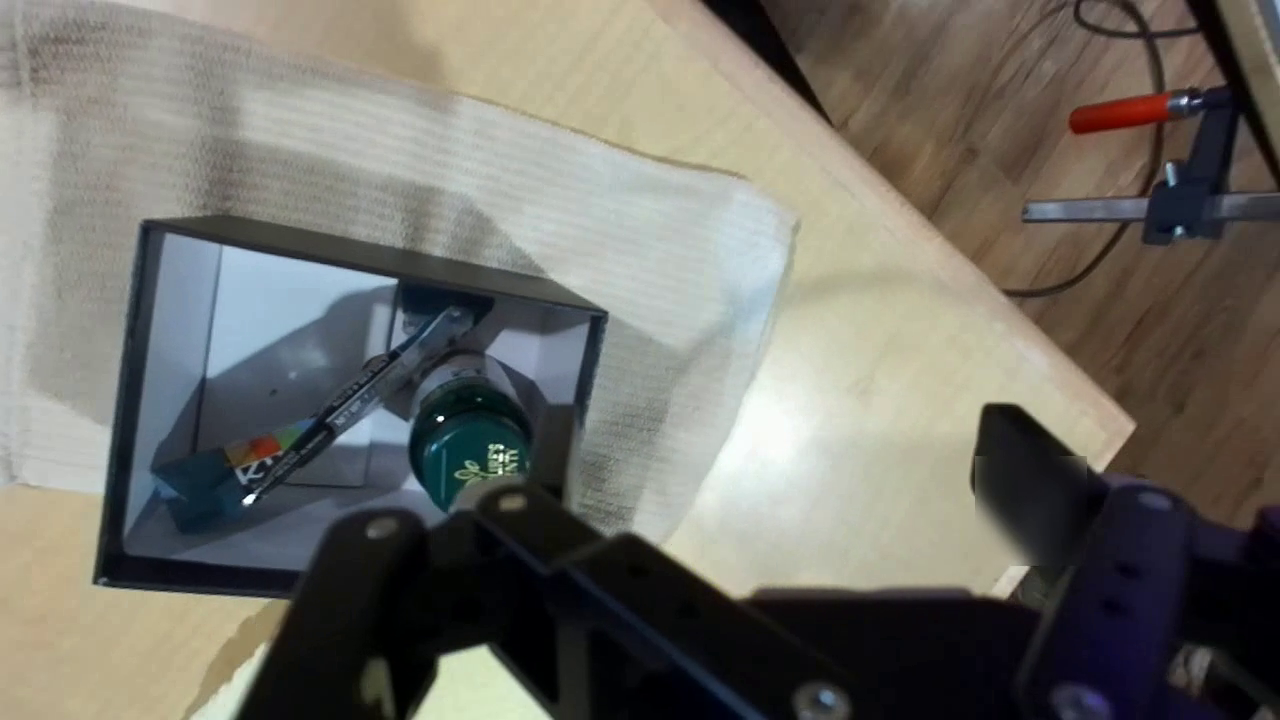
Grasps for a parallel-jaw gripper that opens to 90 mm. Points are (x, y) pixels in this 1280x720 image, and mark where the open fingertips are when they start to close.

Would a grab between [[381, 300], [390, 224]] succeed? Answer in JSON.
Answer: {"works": true}

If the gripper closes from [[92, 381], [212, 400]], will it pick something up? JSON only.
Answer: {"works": true}

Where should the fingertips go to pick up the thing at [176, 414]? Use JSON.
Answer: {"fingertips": [[378, 439], [534, 457]]}

